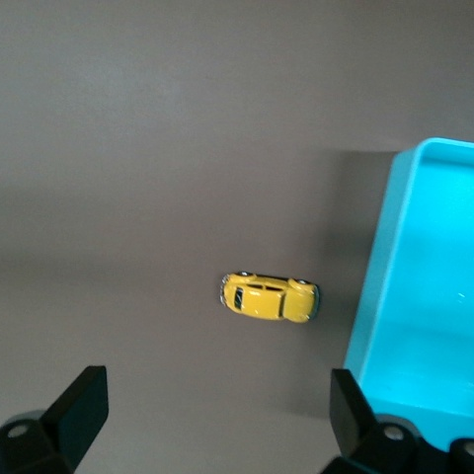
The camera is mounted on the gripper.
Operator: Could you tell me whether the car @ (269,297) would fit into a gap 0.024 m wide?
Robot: no
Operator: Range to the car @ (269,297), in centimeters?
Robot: 42.3 cm
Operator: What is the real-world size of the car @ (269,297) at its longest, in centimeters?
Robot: 11.5 cm
